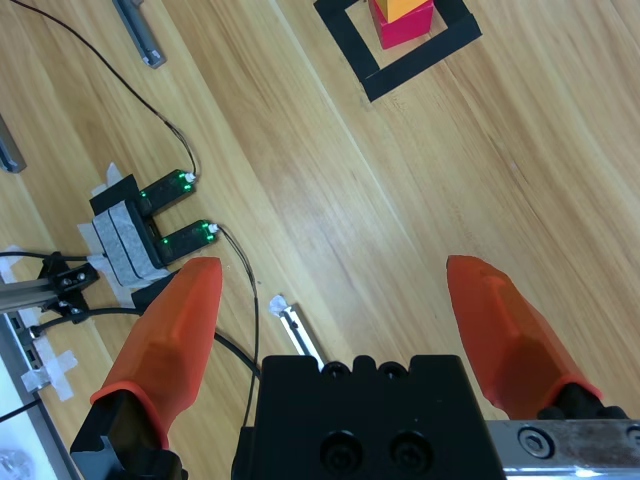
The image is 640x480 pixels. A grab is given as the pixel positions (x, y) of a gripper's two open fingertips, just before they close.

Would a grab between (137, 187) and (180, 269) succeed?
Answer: Yes

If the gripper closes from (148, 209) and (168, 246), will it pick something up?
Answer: No

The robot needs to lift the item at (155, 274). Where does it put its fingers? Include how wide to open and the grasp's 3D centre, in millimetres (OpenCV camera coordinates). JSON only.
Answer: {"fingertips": [[140, 185], [180, 269]], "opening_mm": 90, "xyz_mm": [-151, -20, 371]}

